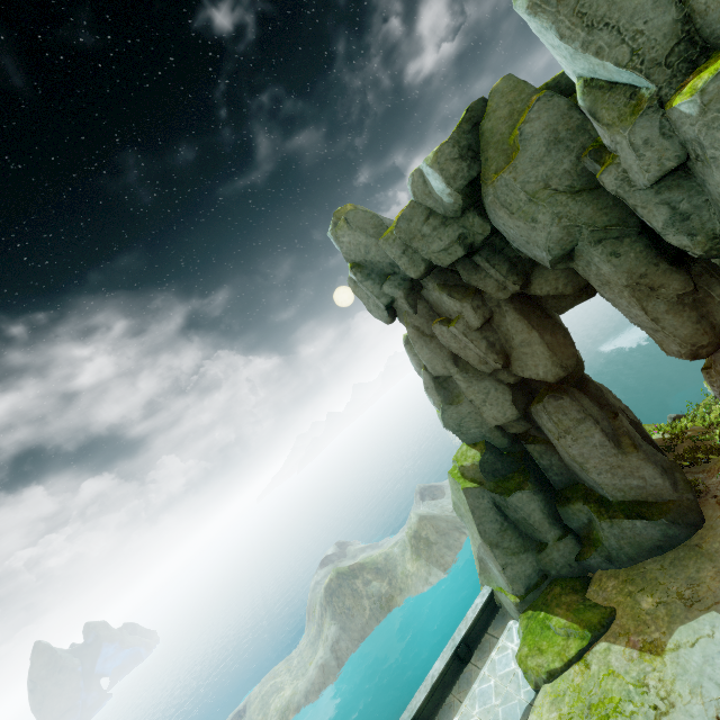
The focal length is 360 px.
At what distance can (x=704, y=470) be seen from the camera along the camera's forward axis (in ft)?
49.3

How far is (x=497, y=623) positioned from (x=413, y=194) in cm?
1972

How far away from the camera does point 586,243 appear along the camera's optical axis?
30.0 ft

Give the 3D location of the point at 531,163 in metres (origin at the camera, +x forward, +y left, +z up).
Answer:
(9.35, -4.46, 5.10)

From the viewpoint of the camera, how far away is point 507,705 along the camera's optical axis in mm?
13781

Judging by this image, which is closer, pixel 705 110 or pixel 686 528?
pixel 705 110

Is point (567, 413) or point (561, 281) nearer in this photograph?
point (561, 281)

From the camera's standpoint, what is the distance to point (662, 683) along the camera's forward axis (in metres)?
10.4

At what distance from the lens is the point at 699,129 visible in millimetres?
5781

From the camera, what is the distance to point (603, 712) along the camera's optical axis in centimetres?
1085

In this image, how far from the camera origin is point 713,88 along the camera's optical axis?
17.6 feet

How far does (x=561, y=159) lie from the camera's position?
913 centimetres

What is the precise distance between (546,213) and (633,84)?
2985 mm

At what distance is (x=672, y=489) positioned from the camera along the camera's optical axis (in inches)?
545

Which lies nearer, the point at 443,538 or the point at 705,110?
the point at 705,110

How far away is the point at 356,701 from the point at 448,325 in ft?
153

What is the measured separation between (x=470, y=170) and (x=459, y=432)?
13.0 metres

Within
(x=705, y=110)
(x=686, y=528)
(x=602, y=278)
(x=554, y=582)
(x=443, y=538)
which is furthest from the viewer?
(x=443, y=538)

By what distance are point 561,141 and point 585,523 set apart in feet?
49.8

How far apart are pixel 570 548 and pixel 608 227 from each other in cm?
1415

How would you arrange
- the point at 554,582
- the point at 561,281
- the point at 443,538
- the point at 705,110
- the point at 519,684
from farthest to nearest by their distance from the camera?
the point at 443,538
the point at 554,582
the point at 519,684
the point at 561,281
the point at 705,110

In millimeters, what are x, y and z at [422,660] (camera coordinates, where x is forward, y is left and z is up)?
(38469, -6672, -32157)

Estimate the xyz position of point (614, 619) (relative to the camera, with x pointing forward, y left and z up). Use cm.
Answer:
(1288, -912, -928)
